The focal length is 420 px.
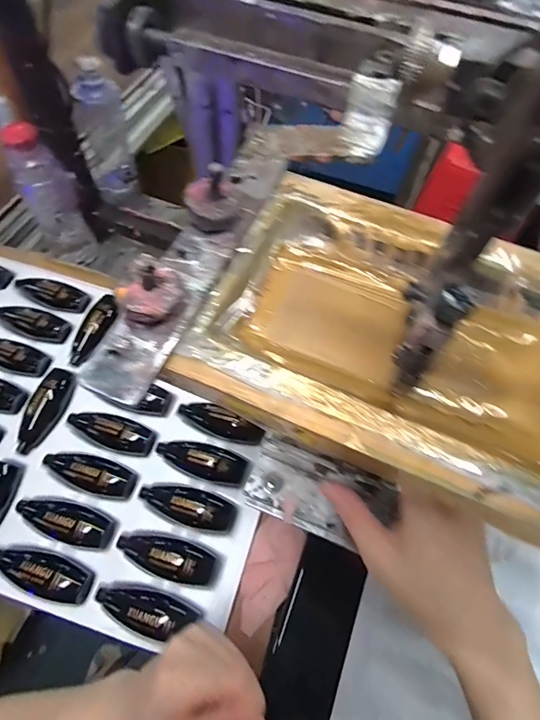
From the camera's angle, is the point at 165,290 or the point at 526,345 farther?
the point at 526,345

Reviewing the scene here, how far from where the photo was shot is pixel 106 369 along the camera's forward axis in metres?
0.196

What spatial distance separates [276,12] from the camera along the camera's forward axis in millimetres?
305

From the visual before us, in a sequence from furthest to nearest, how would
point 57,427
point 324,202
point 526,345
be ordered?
point 57,427, point 324,202, point 526,345

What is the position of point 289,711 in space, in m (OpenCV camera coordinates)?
(0.023, 0.433, 0.516)

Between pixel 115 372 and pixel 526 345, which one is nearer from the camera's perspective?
pixel 115 372

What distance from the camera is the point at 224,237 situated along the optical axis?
0.782 feet

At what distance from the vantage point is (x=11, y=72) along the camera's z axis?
1.530 feet

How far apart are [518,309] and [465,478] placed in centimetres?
11.9

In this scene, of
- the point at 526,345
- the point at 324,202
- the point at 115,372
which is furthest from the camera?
the point at 324,202

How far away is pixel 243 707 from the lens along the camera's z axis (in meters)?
0.229

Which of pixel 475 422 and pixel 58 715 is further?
pixel 58 715

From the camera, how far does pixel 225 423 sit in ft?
1.709

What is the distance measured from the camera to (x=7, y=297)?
1.896ft

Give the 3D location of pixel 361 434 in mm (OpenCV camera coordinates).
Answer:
(42, 34, 193)

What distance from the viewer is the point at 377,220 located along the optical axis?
0.856 feet

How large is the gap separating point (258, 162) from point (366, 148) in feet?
0.246

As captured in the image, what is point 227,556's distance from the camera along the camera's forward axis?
427 mm

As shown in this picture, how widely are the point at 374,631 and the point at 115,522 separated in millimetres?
279

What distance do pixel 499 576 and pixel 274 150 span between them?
1.483 ft

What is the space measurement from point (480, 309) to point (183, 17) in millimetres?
317

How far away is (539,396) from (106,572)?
16.54 inches

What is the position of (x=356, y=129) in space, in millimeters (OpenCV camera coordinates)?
(60, -162, 293)
